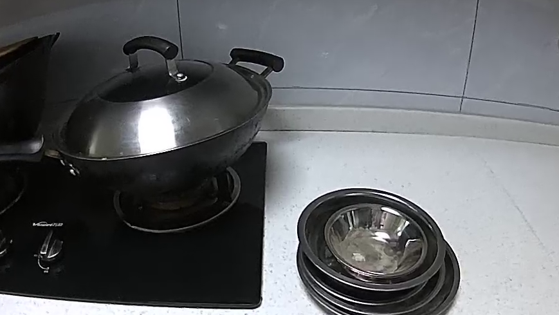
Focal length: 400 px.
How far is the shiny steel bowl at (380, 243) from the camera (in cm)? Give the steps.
Physical size ≈ 12.9 cm
Edges: (325, 241), (425, 241)
Size in pixels = 425 - 325 = 100 px
Distance from the camera = focal length × physical size / size in pixels = 400 × 12.9 / 100 = 51.6 cm
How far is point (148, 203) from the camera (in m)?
0.591
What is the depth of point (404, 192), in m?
0.635
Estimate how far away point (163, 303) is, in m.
0.456
